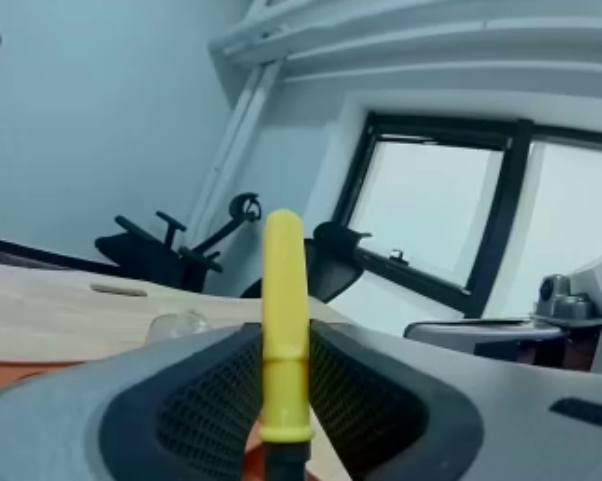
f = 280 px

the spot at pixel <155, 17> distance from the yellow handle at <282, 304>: 2.3 m
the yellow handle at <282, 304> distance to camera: 0.1 m
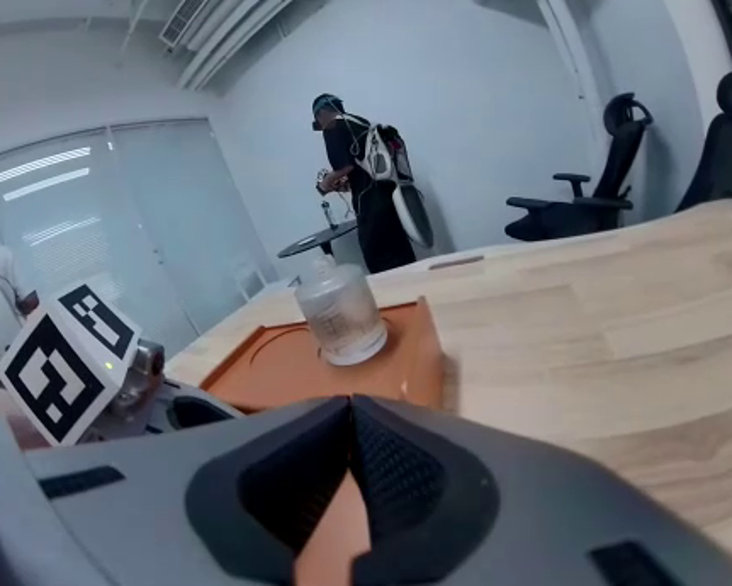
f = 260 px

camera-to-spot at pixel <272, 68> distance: 1.8 m
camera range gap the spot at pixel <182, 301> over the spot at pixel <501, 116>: 0.5 m
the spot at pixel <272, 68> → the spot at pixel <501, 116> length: 2.1 m
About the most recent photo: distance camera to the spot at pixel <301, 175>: 2.2 m
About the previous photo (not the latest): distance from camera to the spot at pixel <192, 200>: 2.1 m
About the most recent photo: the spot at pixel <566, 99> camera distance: 1.2 m
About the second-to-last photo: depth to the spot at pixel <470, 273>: 1.2 m
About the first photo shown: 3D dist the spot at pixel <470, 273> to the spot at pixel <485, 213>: 0.3 m
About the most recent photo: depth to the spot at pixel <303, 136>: 2.0 m
